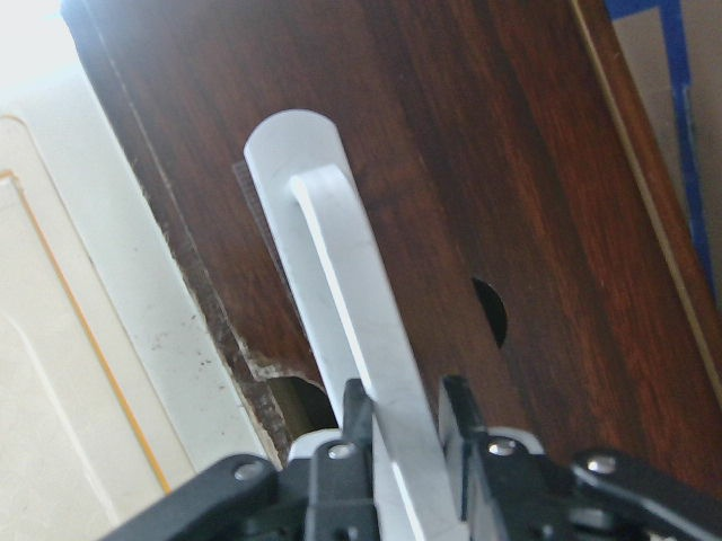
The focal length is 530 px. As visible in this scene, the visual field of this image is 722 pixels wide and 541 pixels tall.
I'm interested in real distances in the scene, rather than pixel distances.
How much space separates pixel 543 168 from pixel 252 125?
0.409ft

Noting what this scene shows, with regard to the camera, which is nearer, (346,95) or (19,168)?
(346,95)

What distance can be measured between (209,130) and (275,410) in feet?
0.349

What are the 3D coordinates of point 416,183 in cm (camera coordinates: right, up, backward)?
(1.5, 2.8, -17.3)

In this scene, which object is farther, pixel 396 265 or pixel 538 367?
pixel 538 367

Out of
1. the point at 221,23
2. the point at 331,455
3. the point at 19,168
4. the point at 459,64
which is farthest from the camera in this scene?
the point at 459,64

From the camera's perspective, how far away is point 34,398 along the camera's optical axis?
195mm

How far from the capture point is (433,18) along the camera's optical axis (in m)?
0.212

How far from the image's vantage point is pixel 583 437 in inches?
9.04

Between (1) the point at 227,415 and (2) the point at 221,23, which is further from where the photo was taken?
(1) the point at 227,415

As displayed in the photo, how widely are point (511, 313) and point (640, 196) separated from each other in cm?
7.7

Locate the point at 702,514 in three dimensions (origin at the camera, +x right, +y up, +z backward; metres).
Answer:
(0.056, -0.041, -0.088)

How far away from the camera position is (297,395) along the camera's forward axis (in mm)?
204

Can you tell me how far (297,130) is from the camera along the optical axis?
154 mm

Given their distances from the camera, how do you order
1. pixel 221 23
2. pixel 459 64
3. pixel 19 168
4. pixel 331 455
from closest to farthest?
pixel 331 455
pixel 221 23
pixel 19 168
pixel 459 64

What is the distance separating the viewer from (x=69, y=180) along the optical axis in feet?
0.635

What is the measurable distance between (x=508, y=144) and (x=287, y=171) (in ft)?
0.353

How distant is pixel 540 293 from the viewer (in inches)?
8.81

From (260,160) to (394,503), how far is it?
0.106m

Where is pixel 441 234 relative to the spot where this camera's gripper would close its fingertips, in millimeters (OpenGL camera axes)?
(12, 50, -15)

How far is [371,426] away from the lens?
12.3cm

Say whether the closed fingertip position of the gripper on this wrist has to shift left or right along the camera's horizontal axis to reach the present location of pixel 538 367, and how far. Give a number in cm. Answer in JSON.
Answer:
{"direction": "right", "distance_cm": 6.0}

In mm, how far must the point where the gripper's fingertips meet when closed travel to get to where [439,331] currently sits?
27

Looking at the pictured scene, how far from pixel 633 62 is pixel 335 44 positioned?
136mm

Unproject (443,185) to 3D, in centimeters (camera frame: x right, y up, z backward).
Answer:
(3.0, 3.4, -21.6)

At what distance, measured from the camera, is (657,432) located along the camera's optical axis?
23.6 centimetres

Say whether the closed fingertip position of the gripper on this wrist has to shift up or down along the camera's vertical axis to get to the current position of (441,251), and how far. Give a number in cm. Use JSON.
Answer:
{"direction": "up", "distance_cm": 4.4}
